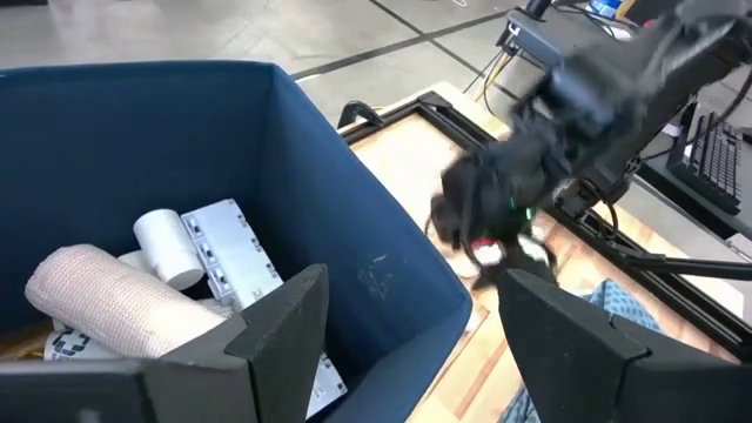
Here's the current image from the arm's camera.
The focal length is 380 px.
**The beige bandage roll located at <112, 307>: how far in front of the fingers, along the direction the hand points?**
15.8 centimetres

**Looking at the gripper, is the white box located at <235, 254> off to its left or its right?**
left

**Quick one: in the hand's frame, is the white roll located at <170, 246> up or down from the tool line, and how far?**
down: 9.1 centimetres

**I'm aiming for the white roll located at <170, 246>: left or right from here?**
left

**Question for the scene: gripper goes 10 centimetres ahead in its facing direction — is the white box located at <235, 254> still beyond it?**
yes

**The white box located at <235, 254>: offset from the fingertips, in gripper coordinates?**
left: 14.7 centimetres, down: 10.3 centimetres and forward: 22.9 centimetres

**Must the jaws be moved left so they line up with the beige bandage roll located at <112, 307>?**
yes

